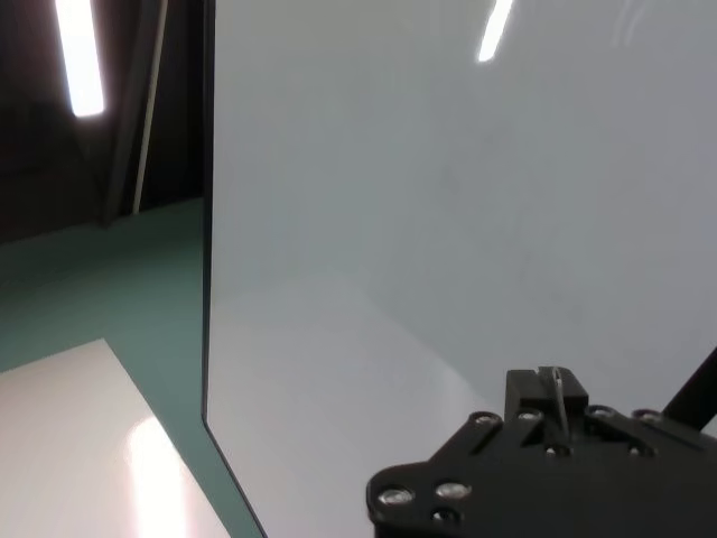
is pixel 260,163 behind pixel 524,254 depth-wise
A: No B: Yes

B: Yes

How far would I have to move to get from pixel 524,254 to pixel 260,163 in a straight line?
A: 51cm B: 93cm C: 28cm D: 170cm

C: 28cm

Looking at this photo, what's the depth of pixel 112,313?
A: 87cm B: 172cm C: 44cm D: 22cm

B: 172cm

What's the as-the-crow-flies distance from pixel 139,100 to pixel 416,87?
A: 76cm B: 354cm C: 164cm

C: 164cm

Farther one, pixel 248,480 or pixel 139,100?
A: pixel 248,480 B: pixel 139,100

B: pixel 139,100

Where along the depth axis is pixel 607,323, counting from the camera?
A: 14cm B: 62cm C: 29cm

C: 29cm

camera to pixel 416,87 distance pls
A: 57cm B: 35cm

B: 35cm

